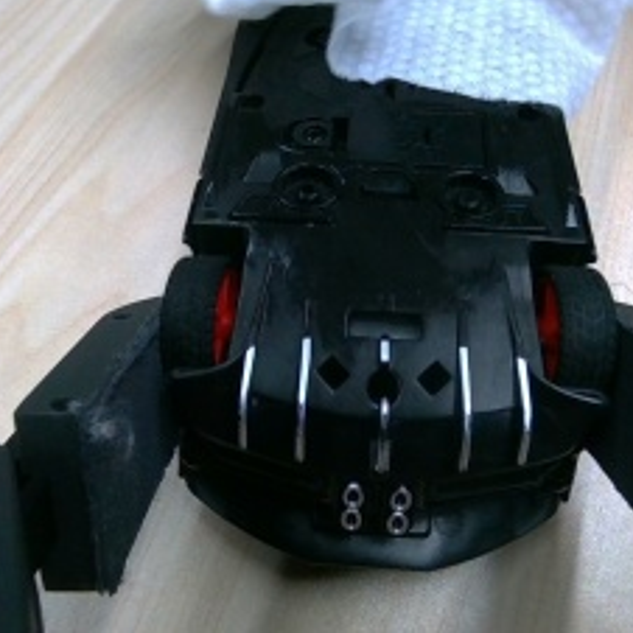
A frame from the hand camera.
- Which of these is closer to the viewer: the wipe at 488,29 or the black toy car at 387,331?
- the black toy car
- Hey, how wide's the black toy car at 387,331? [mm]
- ~61 millimeters
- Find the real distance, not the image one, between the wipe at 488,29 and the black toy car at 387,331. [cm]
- ~8.2 centimeters
